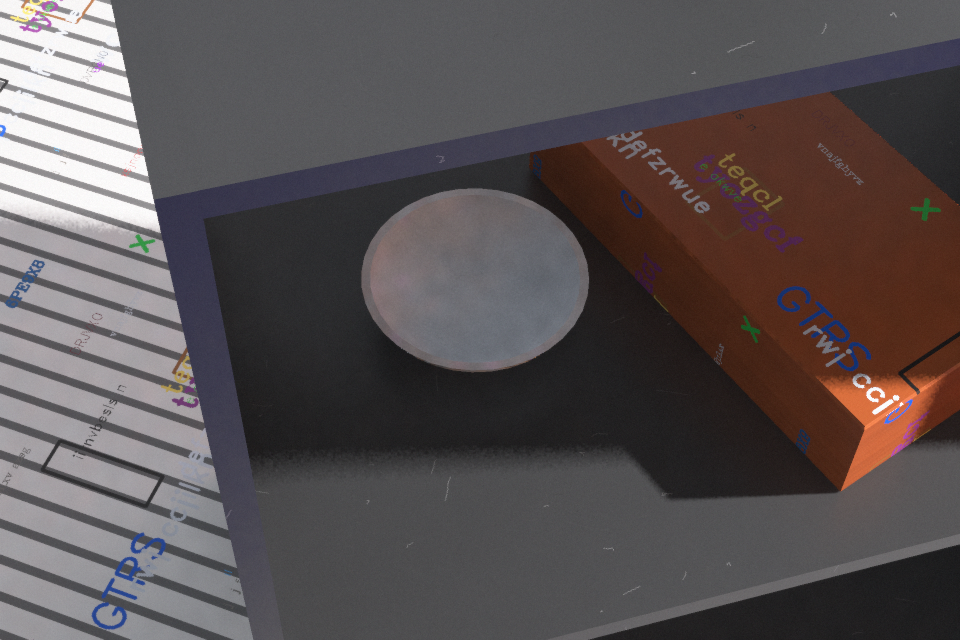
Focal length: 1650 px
(1) Need the farther of the bowl at 475,279 and the point at 310,21 from the camera.
Solution: the bowl at 475,279
(2) What margin of depth does the point at 149,224 have over the point at 322,61?
Solution: 58.9 centimetres
(3) Need the closer of the point at 73,410 and the point at 865,229 to the camera.
Solution: the point at 865,229
(4) Tell me: the point at 368,191 or the point at 777,634, which is nearer the camera?
Solution: the point at 368,191
(5) distance the bowl at 475,279 and the point at 149,224
Solution: 37.7 centimetres
